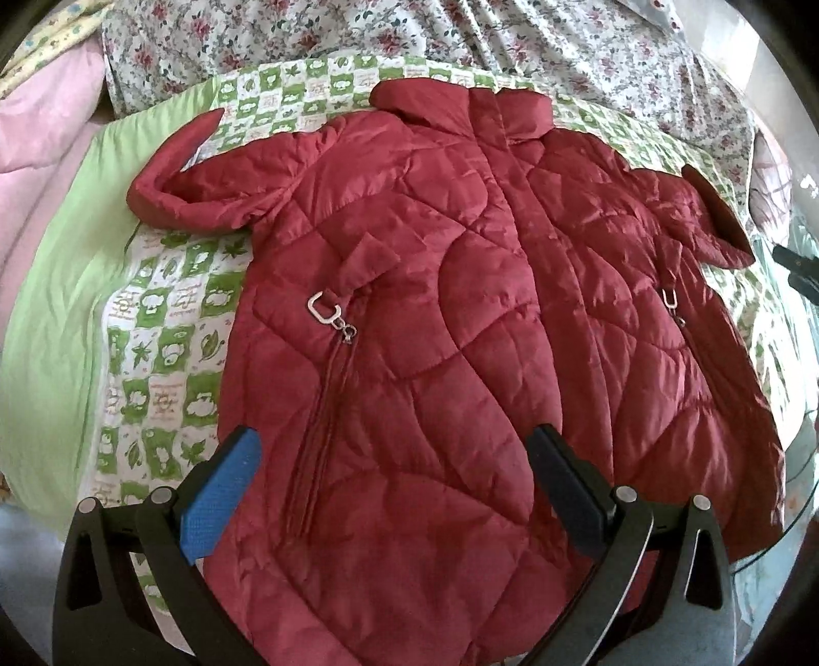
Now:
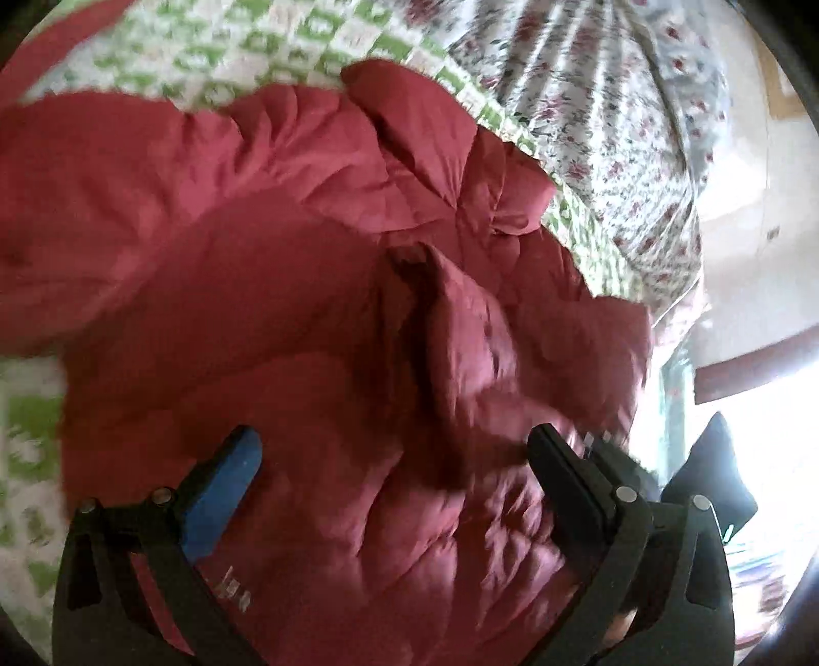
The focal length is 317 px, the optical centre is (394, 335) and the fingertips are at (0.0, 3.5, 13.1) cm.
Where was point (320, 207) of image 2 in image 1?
[371, 147]
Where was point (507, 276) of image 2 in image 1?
[537, 165]
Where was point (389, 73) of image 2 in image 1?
[389, 86]
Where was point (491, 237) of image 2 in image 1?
[511, 146]
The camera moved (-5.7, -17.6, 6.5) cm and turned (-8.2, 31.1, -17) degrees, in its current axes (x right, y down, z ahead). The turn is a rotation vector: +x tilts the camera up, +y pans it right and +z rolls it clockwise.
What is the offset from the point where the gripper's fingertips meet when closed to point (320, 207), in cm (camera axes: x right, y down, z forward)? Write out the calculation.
In image 1: (371, 147)
Lens distortion: too large to triangulate
Depth ≈ 14.5 cm
Right of the camera ≈ -3.7 cm
Down from the camera ≈ -6.4 cm
From the fingertips = (right, down, depth) − fingertips = (-3.7, -6.4, 14.5) − (0.0, 3.5, 13.1) = (-3.7, -9.9, 1.4) cm
If I closed now, would that point be between the fingertips? no
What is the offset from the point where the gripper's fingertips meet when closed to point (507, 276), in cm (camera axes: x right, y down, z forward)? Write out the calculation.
In image 1: (537, 165)
Lens distortion: too large to triangulate
Depth ≈ 29.5 cm
Right of the camera ≈ 11.1 cm
Down from the camera ≈ -5.8 cm
From the fingertips = (right, down, depth) − fingertips = (11.1, -5.8, 29.5) − (0.0, 3.5, 13.1) = (11.1, -9.3, 16.4) cm
If I closed now, would that point be between the fingertips? no
